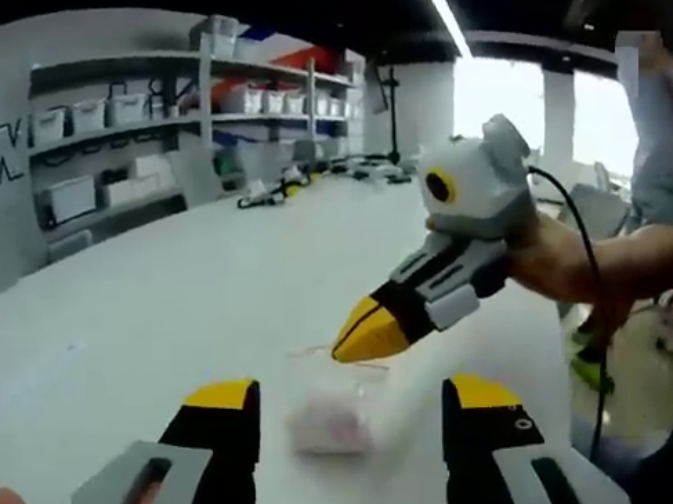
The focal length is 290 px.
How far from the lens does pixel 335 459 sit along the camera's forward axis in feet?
0.643

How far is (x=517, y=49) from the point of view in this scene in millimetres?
3286

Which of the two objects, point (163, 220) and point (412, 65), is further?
point (412, 65)

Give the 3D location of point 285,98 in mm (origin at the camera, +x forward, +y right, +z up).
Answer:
(2827, -570, 1658)

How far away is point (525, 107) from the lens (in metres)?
3.665

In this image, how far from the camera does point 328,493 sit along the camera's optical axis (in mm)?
165

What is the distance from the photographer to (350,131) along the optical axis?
412.3 centimetres

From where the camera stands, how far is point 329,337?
0.352 metres

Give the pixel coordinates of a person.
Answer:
(657,131)

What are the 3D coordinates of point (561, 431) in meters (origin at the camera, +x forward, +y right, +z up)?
(0.172, 0.209, -0.169)

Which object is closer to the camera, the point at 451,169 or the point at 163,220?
the point at 451,169

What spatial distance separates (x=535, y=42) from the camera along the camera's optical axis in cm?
289.5

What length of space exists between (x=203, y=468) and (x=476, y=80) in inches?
214.42

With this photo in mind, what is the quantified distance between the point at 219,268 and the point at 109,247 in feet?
1.721

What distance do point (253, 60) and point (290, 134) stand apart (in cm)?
120.0

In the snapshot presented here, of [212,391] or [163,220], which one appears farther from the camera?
[163,220]

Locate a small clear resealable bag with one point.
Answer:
[330,424]

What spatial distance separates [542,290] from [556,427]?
0.469ft

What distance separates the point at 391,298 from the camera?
193 mm

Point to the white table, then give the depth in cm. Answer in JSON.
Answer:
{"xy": [111, 311], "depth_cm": 40.2}
